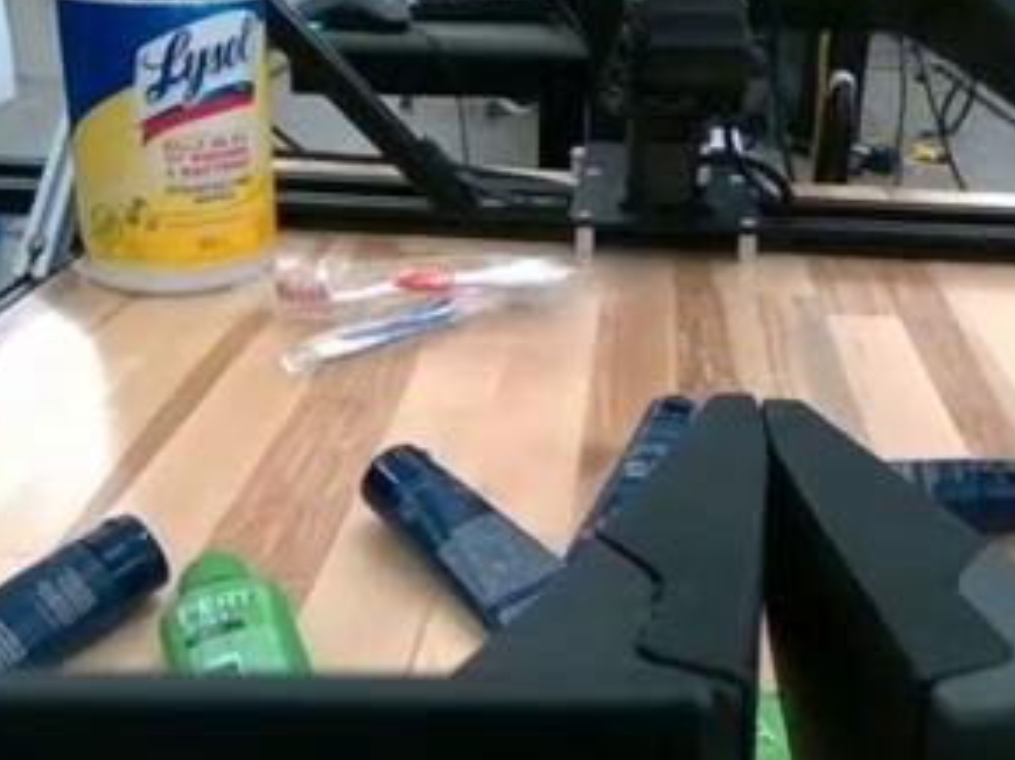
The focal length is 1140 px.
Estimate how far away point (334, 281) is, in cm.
67.6
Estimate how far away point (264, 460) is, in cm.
47.9
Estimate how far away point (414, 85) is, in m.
1.141
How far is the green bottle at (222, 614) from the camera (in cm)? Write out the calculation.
True size: about 3.8 cm
Opposite edges: (166, 614), (288, 614)
Size in pixels = 288 - 166 = 122 px
Distance from the camera = focal length * true size / size in pixels = 1140 * 3.8 / 122 = 35.5 cm
